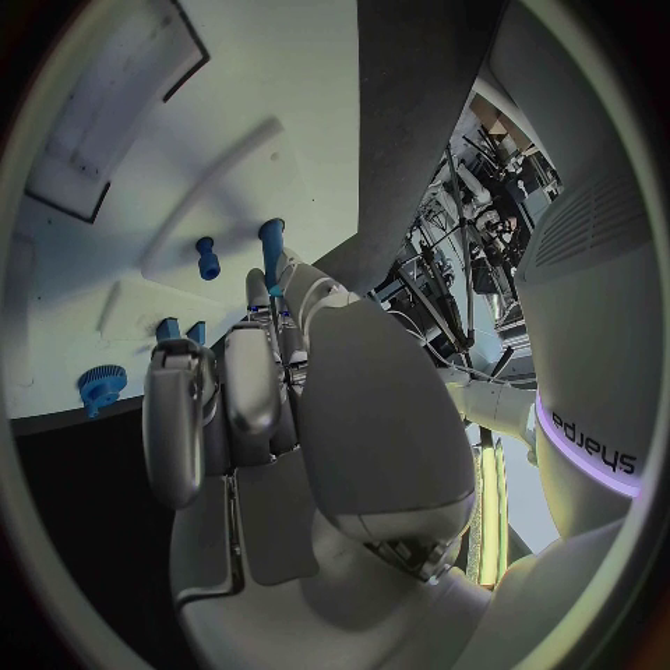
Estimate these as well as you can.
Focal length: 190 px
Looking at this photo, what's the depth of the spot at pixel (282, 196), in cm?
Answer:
11.8cm
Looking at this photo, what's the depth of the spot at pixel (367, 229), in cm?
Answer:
24.7cm
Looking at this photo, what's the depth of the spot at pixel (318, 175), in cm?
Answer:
12.1cm
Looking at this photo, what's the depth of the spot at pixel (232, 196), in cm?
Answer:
9.2cm
